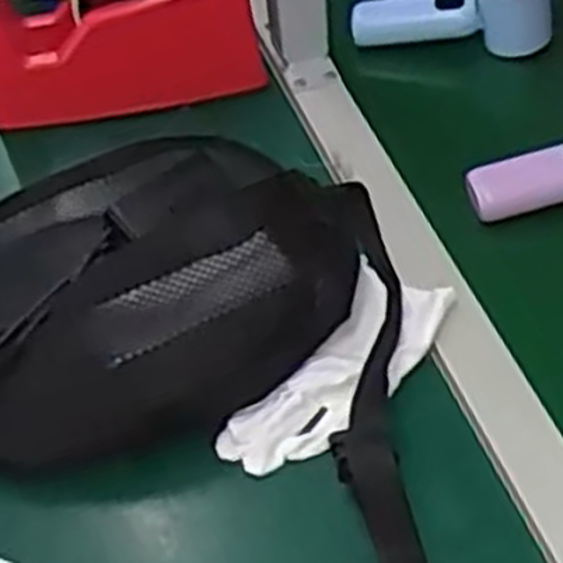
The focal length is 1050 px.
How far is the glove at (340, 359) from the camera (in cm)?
63.0
